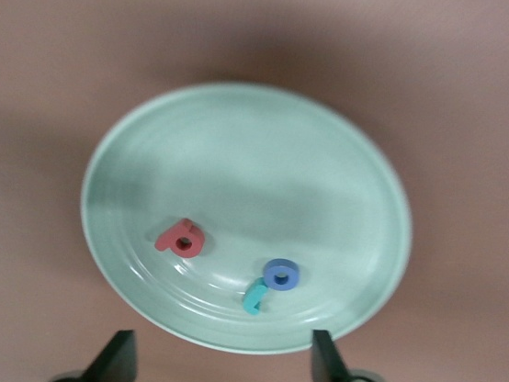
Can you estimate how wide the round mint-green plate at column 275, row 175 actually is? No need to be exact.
194 mm
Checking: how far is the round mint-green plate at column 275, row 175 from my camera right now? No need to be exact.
217 mm
